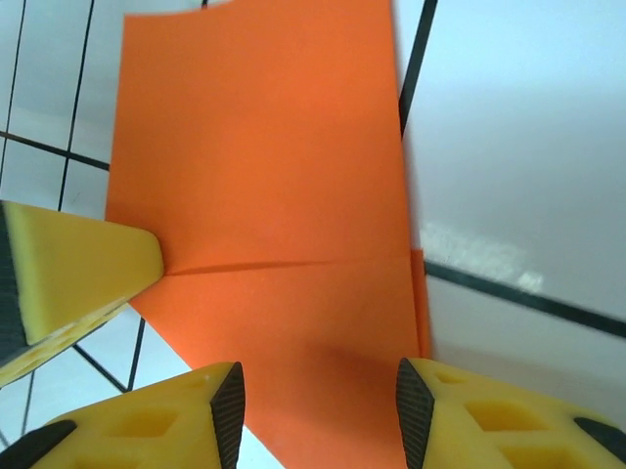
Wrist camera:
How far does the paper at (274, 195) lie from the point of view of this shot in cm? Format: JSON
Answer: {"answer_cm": 12.9}
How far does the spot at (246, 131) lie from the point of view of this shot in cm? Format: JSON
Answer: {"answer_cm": 13.8}
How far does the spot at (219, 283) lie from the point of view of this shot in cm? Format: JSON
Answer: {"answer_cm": 14.1}
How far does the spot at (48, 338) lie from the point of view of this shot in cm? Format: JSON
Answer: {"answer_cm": 9.5}
